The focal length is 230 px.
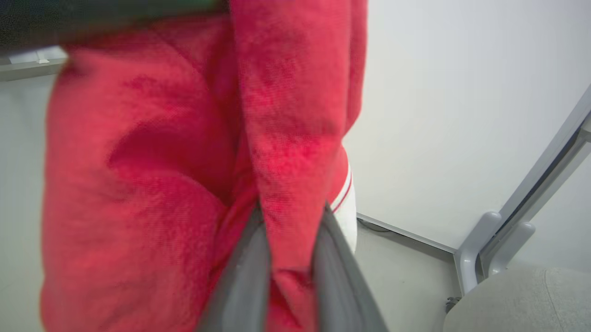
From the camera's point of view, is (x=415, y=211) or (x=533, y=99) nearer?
(x=533, y=99)

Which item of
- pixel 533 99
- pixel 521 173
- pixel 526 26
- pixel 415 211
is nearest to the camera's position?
pixel 526 26

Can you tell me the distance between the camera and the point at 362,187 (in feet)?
2.278

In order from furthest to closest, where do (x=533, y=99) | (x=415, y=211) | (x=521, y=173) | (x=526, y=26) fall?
1. (x=415, y=211)
2. (x=521, y=173)
3. (x=533, y=99)
4. (x=526, y=26)

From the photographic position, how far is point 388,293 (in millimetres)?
607

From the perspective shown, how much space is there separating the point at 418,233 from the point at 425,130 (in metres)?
0.332

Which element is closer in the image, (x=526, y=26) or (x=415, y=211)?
(x=526, y=26)

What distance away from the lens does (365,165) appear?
65.9 cm

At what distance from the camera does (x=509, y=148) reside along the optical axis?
49.1 cm

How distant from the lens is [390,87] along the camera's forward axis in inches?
21.29

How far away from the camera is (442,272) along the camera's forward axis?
67.6 centimetres

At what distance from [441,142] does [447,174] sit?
0.293 feet

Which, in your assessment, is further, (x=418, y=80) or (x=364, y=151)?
(x=364, y=151)

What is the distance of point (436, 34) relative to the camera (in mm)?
459

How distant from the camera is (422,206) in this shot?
2.112 feet

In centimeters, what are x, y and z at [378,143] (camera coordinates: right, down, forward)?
(23.1, -5.7, 61.5)

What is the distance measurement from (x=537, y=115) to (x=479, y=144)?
11.5cm

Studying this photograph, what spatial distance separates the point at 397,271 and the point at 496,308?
0.363 m

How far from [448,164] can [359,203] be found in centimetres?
27.3

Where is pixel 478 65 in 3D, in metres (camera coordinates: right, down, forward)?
(0.382, -0.206, 0.451)

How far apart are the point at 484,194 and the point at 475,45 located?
357 millimetres

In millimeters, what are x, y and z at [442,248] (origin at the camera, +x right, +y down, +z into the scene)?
(455, 258, 677)

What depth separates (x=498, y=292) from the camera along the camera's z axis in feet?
1.115
